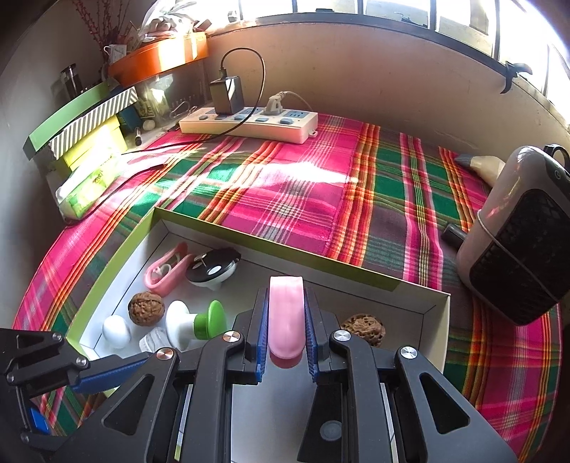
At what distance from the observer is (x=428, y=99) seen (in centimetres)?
28.1

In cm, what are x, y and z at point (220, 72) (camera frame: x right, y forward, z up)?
(-10.5, 28.1, 28.0)

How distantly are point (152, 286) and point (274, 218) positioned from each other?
0.121 m

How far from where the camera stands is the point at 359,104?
0.363 meters

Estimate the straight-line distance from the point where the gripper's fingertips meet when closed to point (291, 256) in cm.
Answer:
2.8

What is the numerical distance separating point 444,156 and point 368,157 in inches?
6.17

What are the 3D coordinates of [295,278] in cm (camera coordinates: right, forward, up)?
(0.7, 11.6, -2.1)

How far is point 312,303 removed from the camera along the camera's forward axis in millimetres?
102

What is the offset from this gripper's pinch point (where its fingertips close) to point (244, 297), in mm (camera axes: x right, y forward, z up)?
(-29, 23, -5)

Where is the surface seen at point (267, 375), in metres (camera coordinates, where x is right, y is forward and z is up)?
(-0.010, 0.118, -0.085)

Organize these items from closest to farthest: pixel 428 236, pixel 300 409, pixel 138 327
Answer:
pixel 300 409 → pixel 138 327 → pixel 428 236

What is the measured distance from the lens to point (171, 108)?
1.346 feet

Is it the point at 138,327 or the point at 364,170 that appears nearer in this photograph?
the point at 138,327

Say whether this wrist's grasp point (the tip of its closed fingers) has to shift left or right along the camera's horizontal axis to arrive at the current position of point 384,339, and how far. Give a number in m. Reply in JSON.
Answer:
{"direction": "right", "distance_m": 0.067}

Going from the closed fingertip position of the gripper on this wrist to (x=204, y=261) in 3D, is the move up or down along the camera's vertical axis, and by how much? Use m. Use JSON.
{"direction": "up", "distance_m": 0.021}

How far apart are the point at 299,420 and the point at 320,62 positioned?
0.526 m

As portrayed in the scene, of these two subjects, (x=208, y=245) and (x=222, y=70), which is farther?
(x=222, y=70)

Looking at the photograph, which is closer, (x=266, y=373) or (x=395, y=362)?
(x=395, y=362)

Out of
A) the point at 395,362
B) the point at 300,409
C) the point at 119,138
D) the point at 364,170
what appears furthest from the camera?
the point at 119,138

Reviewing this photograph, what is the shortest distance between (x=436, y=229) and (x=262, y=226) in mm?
174

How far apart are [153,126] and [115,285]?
451 mm

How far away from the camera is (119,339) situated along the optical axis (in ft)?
0.378

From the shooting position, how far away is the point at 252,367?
67mm

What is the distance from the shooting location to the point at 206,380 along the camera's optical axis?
0.180 ft

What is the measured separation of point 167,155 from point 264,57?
31.2cm

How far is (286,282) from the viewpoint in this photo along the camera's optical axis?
11.4 cm

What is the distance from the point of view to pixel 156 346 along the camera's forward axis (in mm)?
106
